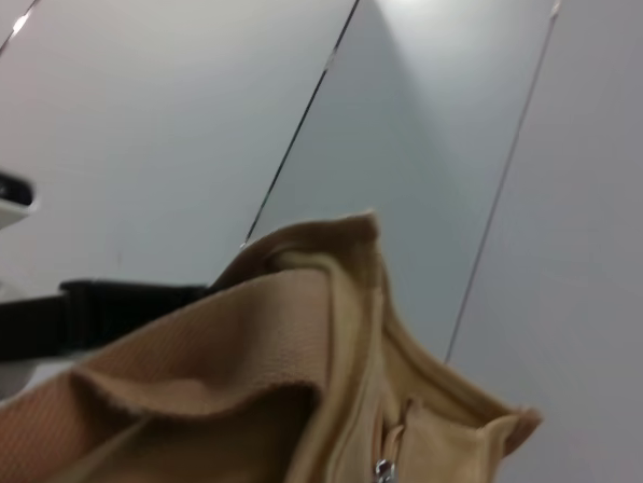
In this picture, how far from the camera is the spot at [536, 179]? About 25.6 in.
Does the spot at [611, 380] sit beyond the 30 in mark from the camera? No.
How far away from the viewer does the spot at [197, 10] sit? About 34.7 in.
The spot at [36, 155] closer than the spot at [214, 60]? Yes.
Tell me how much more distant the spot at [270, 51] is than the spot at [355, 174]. About 4.9 in.
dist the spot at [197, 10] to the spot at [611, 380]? About 26.9 in.
